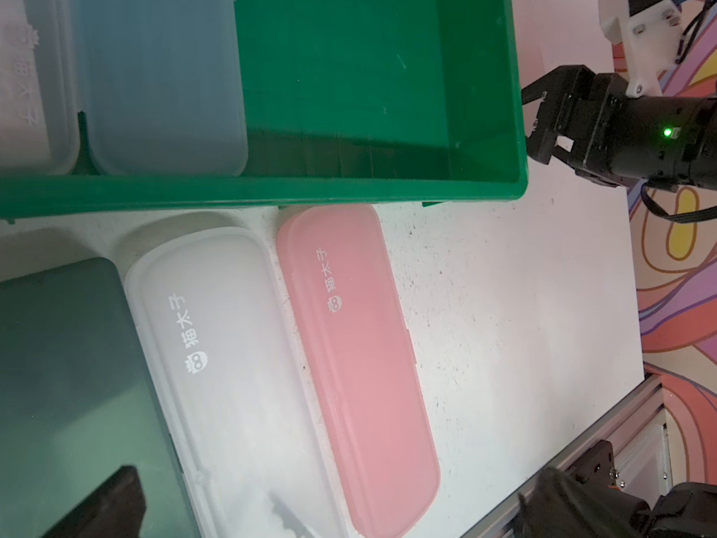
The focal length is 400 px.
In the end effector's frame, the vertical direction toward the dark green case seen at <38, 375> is down.
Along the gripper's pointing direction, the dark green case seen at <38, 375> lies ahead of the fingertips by 6.0 cm.
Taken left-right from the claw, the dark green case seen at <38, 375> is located 11.7 cm to the left.
